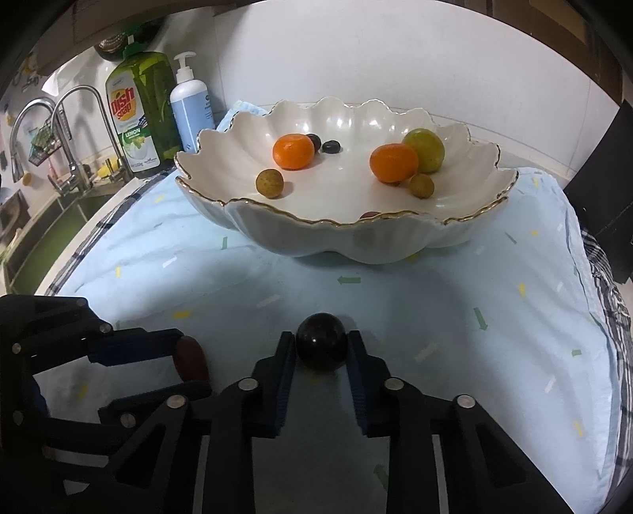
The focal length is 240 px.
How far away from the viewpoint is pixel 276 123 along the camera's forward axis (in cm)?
26.0

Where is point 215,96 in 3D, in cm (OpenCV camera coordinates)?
(-17.5, -29.3, 30.0)

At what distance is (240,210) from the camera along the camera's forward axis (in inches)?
3.86

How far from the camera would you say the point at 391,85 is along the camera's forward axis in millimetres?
247

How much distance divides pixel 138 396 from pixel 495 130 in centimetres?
45.5

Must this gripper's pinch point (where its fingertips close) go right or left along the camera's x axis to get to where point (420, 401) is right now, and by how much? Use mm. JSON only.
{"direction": "right", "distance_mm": 32}

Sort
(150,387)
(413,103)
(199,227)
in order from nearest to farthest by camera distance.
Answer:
1. (150,387)
2. (199,227)
3. (413,103)

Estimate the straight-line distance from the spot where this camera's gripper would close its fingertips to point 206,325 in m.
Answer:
0.071

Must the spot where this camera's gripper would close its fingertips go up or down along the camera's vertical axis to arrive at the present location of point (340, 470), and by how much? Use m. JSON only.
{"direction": "down", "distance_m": 0.053}

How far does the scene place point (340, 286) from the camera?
151mm

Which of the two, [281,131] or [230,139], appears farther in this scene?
[281,131]

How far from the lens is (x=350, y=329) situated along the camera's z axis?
13.1 cm

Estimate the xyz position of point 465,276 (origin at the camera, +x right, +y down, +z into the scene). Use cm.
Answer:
(10.2, 0.3, 15.0)

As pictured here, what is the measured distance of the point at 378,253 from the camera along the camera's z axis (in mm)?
117

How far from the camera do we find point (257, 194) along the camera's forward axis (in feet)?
0.680

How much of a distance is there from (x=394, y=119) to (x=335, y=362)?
29.1 cm

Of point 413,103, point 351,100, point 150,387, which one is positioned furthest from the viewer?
point 351,100

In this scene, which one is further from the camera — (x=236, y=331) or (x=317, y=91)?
(x=317, y=91)

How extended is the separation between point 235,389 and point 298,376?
47 mm

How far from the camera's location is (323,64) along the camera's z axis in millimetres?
243

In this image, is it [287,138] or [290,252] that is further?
[287,138]

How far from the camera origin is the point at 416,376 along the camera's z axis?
11.0 cm

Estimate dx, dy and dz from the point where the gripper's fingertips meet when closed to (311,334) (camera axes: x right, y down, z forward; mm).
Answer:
(-5, -8, -19)

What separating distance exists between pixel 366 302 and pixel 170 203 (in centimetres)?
23.8

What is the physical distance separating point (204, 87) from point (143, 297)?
0.314 meters

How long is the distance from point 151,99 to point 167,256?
0.897 ft

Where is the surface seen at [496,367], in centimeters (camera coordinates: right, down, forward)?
(10.2, 5.5, 10.6)
